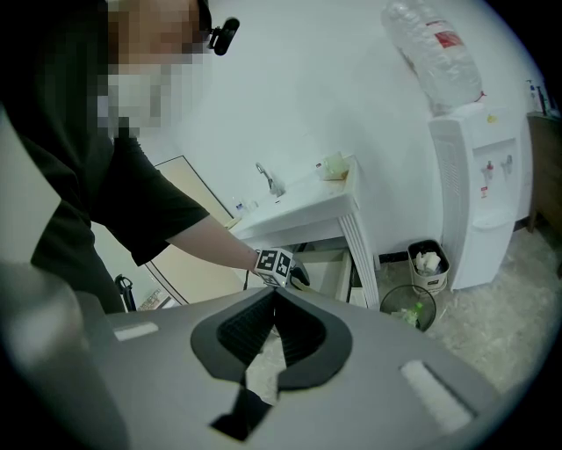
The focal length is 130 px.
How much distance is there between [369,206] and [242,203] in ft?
3.27

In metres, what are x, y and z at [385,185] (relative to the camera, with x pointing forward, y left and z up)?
(0.591, -0.566, 0.195)

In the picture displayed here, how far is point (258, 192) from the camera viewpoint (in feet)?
3.52

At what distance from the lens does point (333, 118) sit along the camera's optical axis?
545 millimetres

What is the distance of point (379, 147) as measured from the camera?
1.677 feet

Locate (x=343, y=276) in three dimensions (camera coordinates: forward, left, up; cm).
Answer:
(35.0, -18.7, -16.2)

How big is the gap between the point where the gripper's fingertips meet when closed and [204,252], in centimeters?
25.0

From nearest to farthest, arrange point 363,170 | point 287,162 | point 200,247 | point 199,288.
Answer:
1. point 200,247
2. point 363,170
3. point 287,162
4. point 199,288

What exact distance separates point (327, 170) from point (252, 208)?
0.69m

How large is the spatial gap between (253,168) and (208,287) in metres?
1.16

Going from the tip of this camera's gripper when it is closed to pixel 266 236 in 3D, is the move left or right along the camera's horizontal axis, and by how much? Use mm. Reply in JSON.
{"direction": "left", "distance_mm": 48}

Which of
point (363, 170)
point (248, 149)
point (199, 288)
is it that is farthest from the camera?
point (199, 288)

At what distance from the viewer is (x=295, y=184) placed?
861 millimetres

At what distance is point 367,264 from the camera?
38.6cm

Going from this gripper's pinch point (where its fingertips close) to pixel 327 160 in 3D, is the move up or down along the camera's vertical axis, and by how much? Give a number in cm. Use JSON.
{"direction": "up", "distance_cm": 34.8}

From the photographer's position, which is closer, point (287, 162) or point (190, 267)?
point (287, 162)

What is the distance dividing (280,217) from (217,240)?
18.9 cm

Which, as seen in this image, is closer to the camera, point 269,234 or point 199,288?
point 269,234

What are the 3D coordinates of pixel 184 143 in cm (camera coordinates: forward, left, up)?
(118.5, 107.4, 87.7)

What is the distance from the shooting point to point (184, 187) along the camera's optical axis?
1.24m

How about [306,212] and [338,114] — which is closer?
[306,212]

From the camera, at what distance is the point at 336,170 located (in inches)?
23.25

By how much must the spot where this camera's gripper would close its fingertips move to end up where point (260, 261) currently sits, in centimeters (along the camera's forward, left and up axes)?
(22.4, 4.3, -5.1)

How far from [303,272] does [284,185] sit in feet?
2.15

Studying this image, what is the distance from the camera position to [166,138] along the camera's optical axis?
4.275 ft

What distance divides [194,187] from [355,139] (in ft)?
5.03

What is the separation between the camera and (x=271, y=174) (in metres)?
0.92
